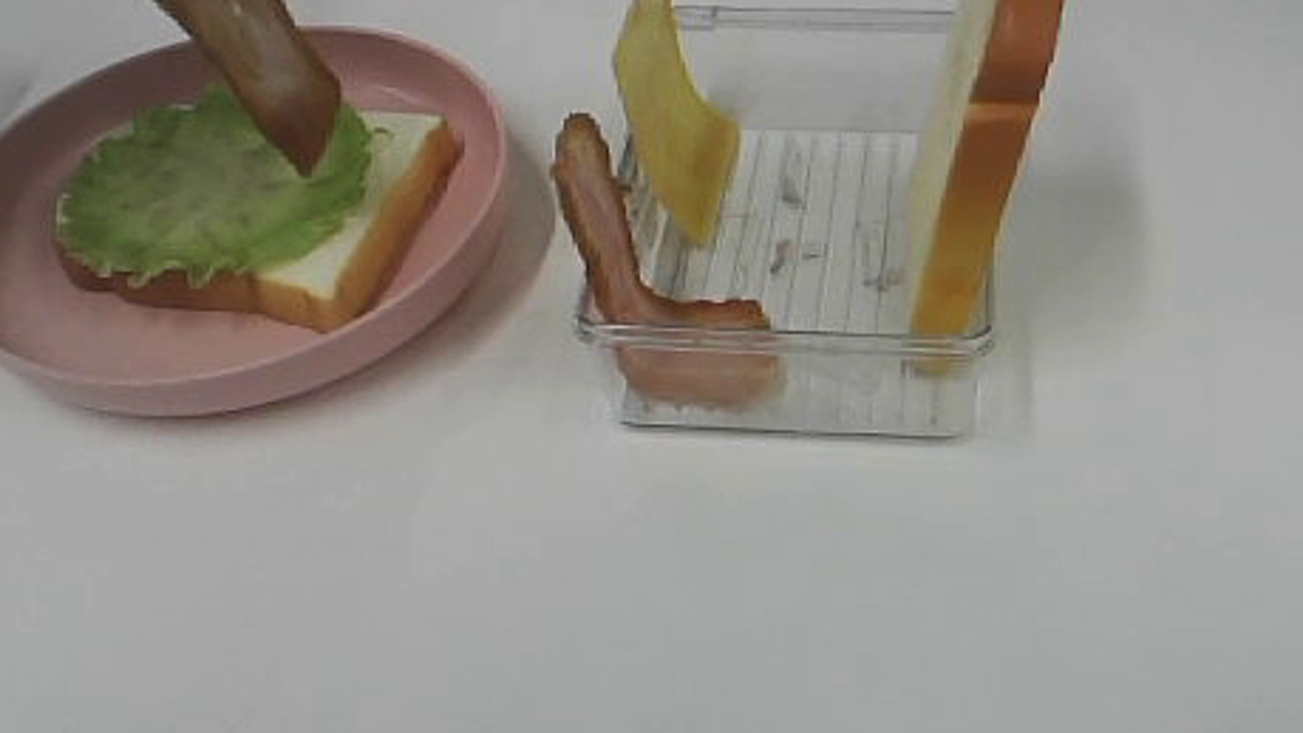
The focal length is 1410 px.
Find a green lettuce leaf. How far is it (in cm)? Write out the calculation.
Pixel: (191, 193)
Edges: (57, 222), (370, 144)
Apparent size = sqrt((370 - 57)**2 + (222 - 144)**2) = 323 px
Real size ~ 11.4 cm
Depth = focal length * real size / apparent size = 1410 * 11.4 / 323 = 49.8 cm
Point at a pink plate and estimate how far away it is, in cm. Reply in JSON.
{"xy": [114, 355], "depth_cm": 50.1}
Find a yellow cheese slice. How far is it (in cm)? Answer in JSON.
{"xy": [686, 142], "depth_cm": 54.2}
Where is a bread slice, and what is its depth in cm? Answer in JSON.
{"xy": [335, 284], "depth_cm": 49.6}
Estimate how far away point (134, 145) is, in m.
0.542
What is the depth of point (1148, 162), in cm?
56.4
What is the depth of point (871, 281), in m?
0.525
